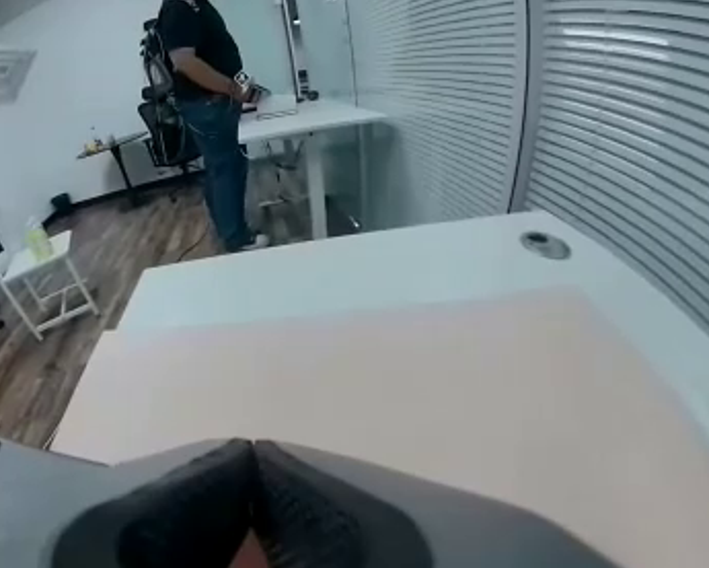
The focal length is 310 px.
[request] Please report the distance between the lens and the spot at pixel <432, 243>. Give it in millimetres.
[reply] 391 mm.
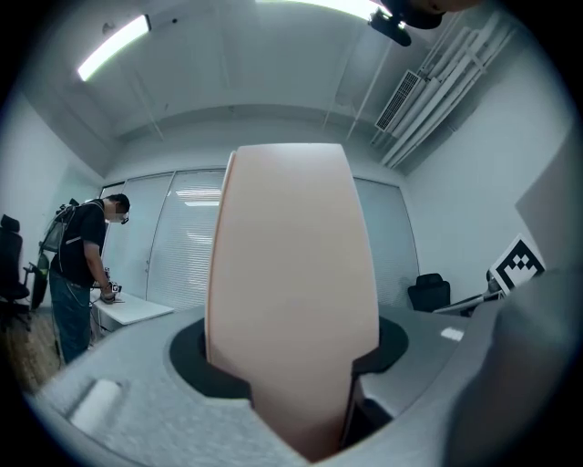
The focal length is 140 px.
[request] Please report the distance between the lens and the spot at pixel <218, 199>. Give it in millimetres.
[reply] 1433 mm.
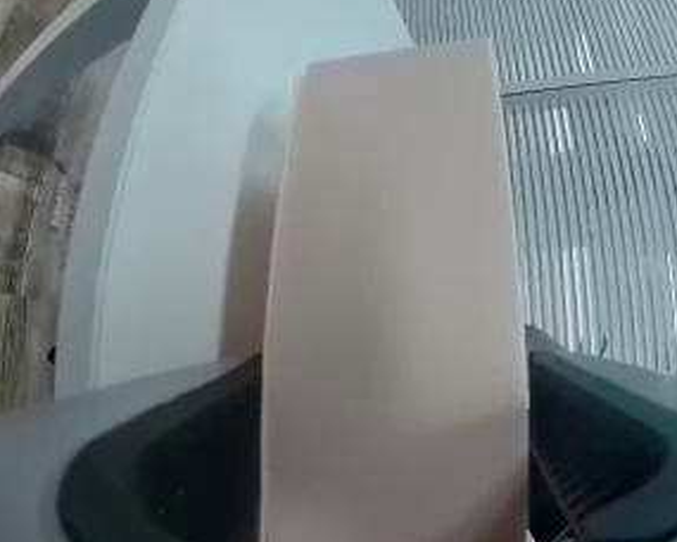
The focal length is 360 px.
[request] Please report the distance between the lens and the spot at pixel <611, 8>. Give it in millimetres.
[reply] 595 mm.
